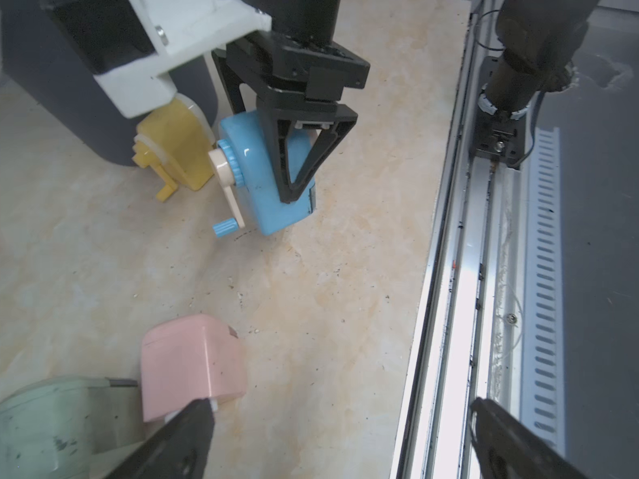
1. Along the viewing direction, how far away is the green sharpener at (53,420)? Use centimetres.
18
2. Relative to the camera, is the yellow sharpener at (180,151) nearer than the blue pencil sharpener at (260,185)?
no
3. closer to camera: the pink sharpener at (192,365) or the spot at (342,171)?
pink sharpener at (192,365)
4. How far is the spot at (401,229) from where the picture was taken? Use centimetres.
32
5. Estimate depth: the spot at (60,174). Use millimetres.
376
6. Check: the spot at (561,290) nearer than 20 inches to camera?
yes
